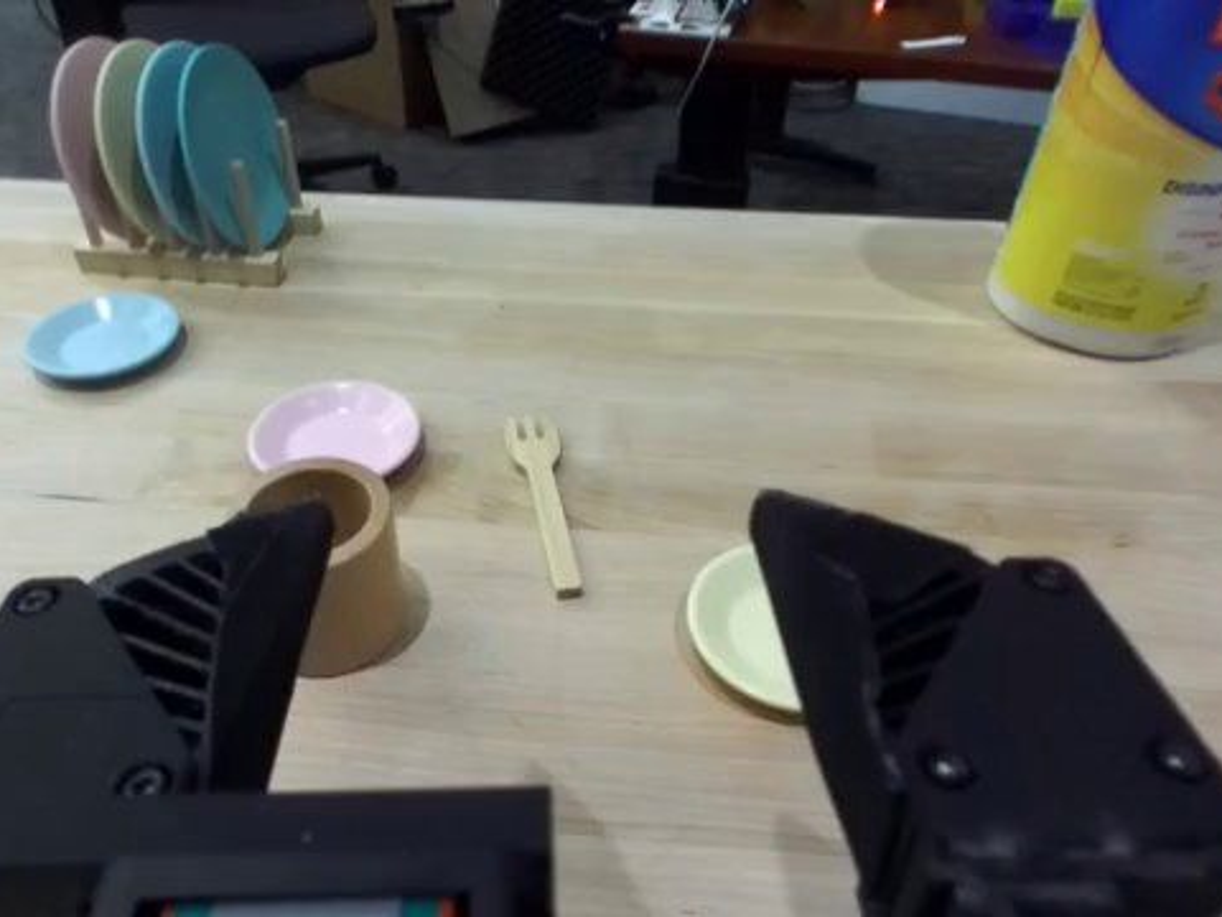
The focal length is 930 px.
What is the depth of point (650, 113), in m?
3.084
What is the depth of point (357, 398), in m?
0.456
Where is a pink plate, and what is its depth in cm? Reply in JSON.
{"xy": [334, 419], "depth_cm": 45.0}
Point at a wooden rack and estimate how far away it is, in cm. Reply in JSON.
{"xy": [164, 258], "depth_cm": 55.3}
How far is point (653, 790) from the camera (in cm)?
31.0
